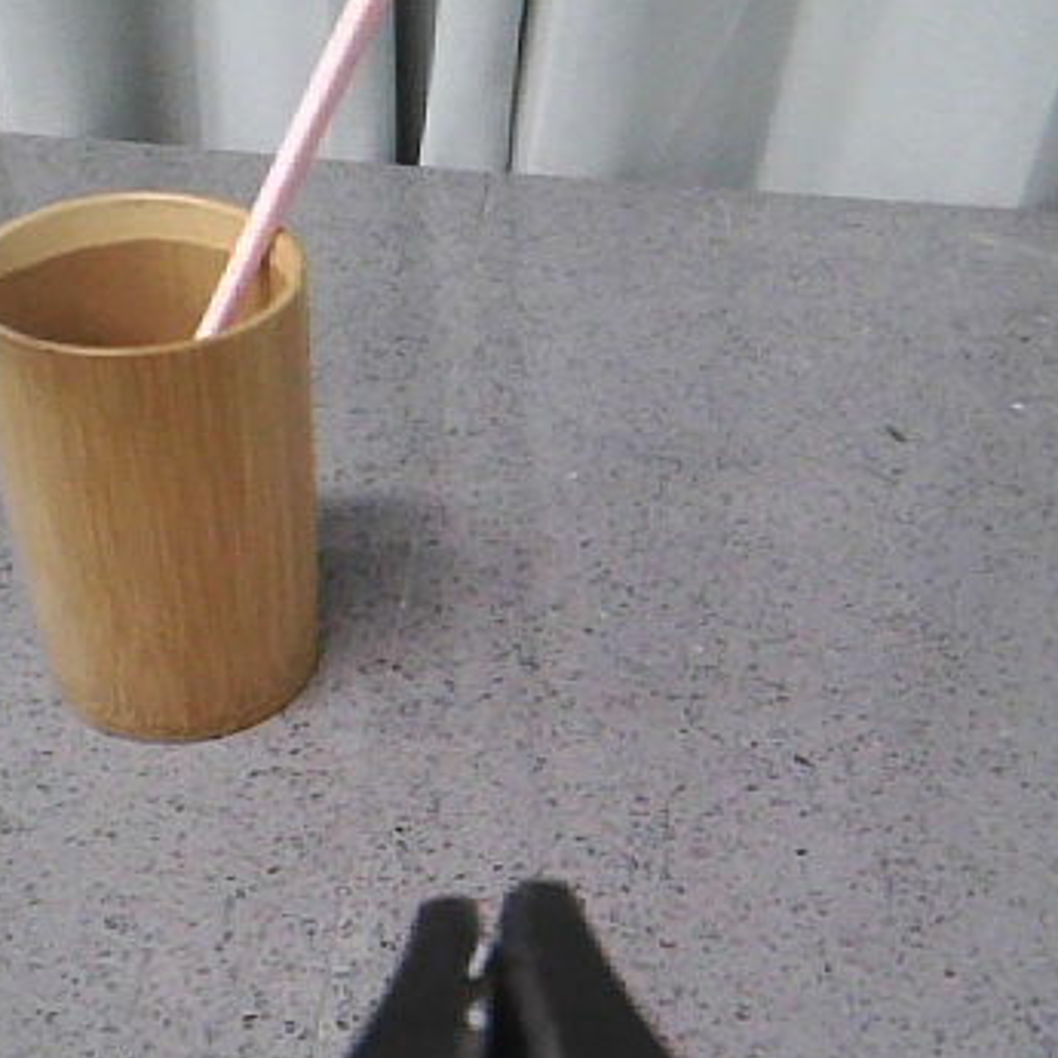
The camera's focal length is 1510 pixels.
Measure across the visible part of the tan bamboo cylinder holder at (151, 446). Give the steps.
True size ≈ 14.6 cm
Edge pixels: (126, 193), (152, 738)
Apparent size = √((152 - 126)² + (738 - 193)²) = 546 px
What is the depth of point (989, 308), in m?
0.626
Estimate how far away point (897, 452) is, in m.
0.548
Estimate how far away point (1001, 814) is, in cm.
41.8
